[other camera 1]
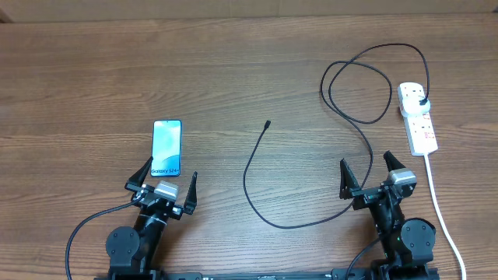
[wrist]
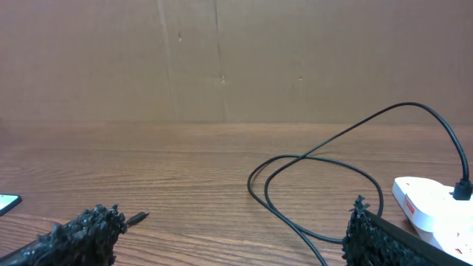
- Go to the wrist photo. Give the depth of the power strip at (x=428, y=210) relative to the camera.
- 0.260 m.
